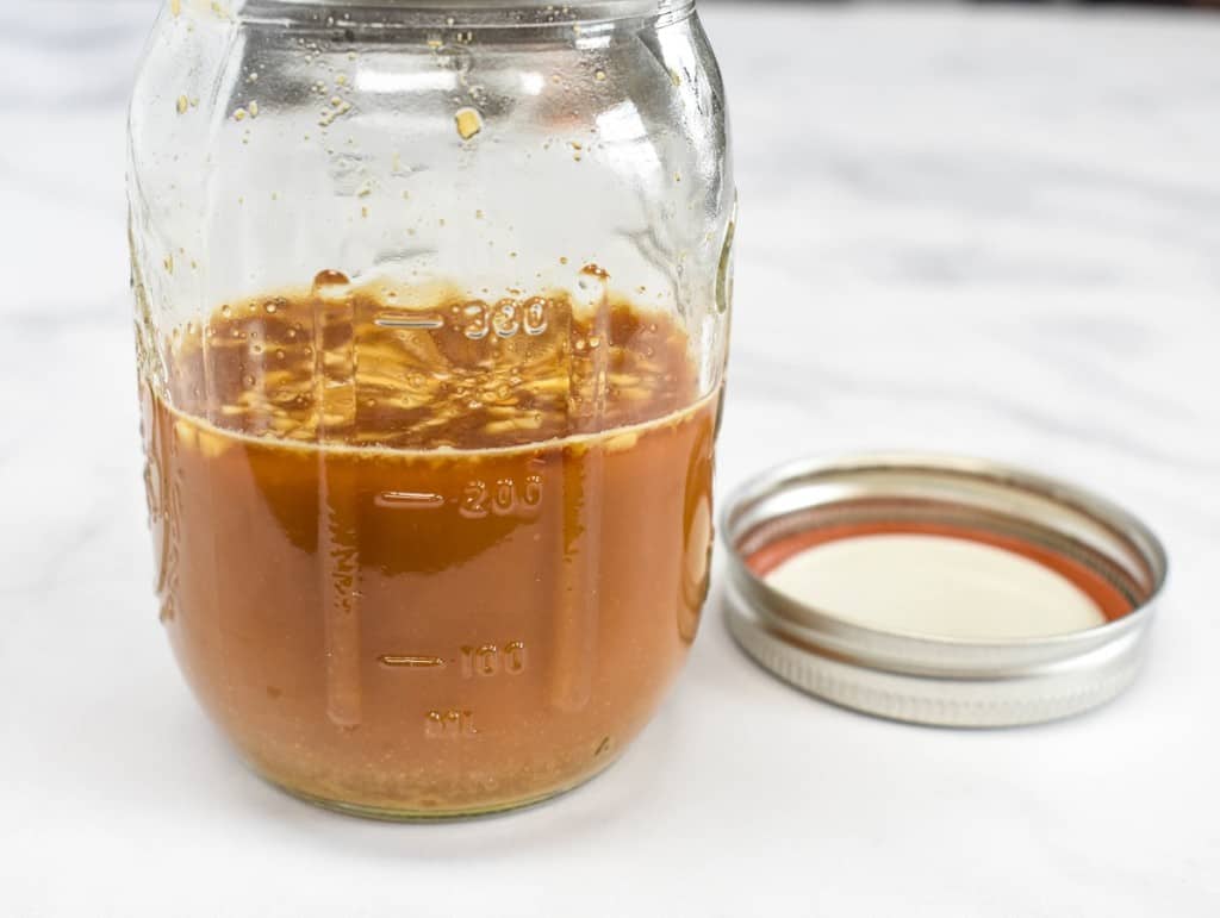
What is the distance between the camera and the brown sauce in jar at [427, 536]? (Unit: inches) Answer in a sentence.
From where the picture was taken, the brown sauce in jar at [427, 536] is about 13.2 in away.
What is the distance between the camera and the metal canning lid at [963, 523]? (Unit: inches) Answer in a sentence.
From where the picture was taken, the metal canning lid at [963, 523] is about 17.5 in away.
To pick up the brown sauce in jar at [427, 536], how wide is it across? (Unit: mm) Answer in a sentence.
Width-wise, the brown sauce in jar at [427, 536] comes in at 75 mm.
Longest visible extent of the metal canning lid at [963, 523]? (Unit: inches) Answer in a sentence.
The length of the metal canning lid at [963, 523] is about 2.7 in.
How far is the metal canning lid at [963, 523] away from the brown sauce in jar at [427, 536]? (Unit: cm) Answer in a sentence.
The distance of the metal canning lid at [963, 523] from the brown sauce in jar at [427, 536] is about 13.8 cm.
